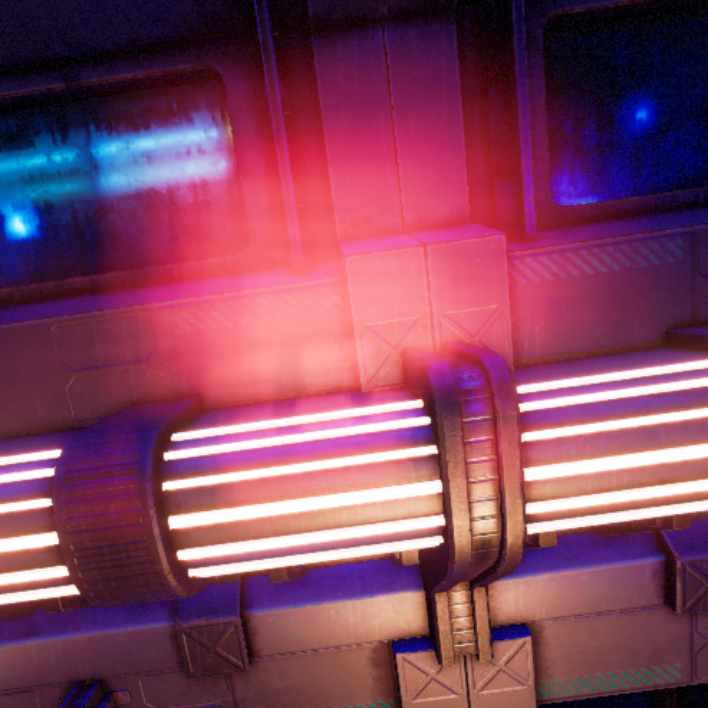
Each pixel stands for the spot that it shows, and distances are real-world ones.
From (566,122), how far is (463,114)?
2.55 feet

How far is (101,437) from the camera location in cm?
194

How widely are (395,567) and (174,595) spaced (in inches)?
60.5

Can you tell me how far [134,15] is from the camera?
107 inches

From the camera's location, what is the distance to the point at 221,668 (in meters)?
2.73

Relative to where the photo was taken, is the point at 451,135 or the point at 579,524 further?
the point at 451,135

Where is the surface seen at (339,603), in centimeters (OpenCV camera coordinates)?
(-10, 162, 284)

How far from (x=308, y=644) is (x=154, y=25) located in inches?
154

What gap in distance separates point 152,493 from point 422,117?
2.66 m

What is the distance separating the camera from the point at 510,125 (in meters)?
3.09

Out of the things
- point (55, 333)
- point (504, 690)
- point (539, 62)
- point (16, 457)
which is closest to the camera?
point (16, 457)

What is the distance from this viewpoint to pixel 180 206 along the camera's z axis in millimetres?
3238

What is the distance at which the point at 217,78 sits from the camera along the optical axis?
3.13 metres

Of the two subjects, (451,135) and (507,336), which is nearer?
(507,336)

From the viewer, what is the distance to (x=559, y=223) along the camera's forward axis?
324 cm

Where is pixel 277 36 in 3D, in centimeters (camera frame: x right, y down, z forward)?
(-47, -191, 294)

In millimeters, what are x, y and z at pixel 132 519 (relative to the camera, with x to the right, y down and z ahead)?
(-898, 672, 1763)

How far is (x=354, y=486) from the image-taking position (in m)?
1.91

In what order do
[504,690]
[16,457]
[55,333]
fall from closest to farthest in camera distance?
[16,457] → [55,333] → [504,690]

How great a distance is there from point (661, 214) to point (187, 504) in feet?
11.0

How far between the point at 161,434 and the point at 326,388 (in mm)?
1020

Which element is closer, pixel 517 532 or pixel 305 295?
pixel 517 532

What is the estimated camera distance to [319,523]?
1.92 metres
